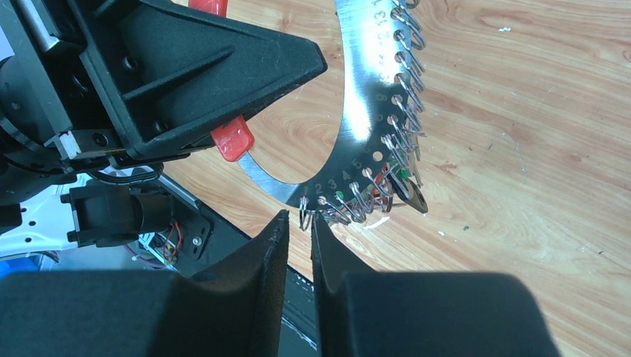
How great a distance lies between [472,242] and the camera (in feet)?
1.09

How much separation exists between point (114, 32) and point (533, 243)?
0.37m

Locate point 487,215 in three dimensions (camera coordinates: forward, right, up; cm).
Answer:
(32.7, 17.9, -4.0)

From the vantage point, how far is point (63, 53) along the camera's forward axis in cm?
12.6

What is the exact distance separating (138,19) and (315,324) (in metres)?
0.39

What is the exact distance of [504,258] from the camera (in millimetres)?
320

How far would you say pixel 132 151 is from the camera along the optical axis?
131mm

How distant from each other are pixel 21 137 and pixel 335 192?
5.76 inches

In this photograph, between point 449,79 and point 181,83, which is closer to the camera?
point 181,83

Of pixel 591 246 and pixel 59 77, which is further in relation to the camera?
pixel 591 246

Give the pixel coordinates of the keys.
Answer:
[388, 185]

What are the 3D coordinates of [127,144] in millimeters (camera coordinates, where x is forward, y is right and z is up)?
(130, -76, 13)

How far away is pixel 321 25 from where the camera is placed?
41.0cm

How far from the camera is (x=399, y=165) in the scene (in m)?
0.13

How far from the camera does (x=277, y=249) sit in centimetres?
10.2

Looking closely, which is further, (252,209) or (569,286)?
(252,209)

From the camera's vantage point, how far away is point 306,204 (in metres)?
0.14

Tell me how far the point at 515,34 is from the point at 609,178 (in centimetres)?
16.1
